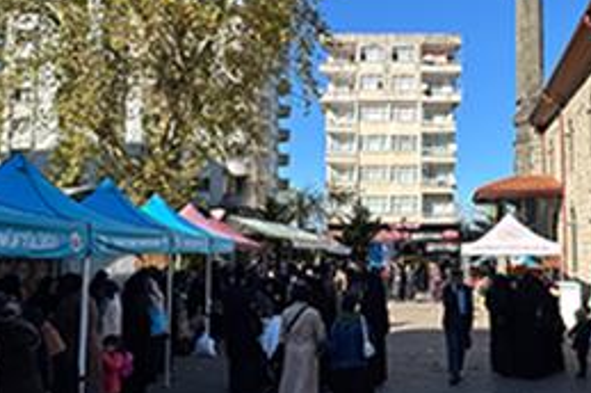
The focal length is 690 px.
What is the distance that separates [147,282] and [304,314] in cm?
355

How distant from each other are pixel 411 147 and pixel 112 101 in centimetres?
4873

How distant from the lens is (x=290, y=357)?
24.9ft

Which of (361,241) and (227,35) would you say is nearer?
(227,35)

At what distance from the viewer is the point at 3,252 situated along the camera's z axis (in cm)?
516

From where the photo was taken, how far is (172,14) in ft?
45.7

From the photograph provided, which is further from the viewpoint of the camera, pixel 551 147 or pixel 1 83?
pixel 551 147

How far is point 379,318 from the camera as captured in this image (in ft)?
31.1

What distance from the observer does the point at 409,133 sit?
202 ft

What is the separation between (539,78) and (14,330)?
27.8m

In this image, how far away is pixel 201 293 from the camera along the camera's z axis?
1644 cm

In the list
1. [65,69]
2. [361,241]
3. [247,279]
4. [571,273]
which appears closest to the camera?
[247,279]

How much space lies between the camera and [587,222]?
1925 centimetres

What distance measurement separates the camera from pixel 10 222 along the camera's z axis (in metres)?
5.28

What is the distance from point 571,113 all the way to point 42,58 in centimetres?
1607

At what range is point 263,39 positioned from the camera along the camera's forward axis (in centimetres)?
1528

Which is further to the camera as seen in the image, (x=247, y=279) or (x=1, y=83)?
(x=1, y=83)

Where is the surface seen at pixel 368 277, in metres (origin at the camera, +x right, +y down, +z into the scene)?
(1.04, 1.10, 9.35)

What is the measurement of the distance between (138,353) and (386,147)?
53171 mm

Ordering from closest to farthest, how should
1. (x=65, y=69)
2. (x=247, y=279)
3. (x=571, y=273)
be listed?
(x=247, y=279)
(x=65, y=69)
(x=571, y=273)

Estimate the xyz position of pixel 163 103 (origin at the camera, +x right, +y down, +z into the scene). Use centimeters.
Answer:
(-271, -199, 1547)

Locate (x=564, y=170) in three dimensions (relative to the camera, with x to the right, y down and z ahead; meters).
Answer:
(9.67, -0.95, 23.32)

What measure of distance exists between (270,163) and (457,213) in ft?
56.7
